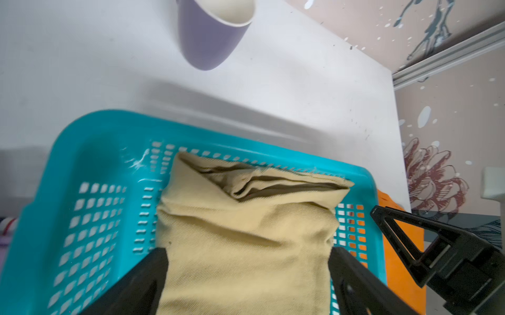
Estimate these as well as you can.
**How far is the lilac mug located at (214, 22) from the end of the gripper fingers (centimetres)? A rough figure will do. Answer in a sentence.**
The lilac mug located at (214, 22) sits 20 centimetres from the gripper's fingertips.

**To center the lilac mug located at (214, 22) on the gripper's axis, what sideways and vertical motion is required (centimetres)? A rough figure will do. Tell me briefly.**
It's 4 centimetres to the left and 12 centimetres up.

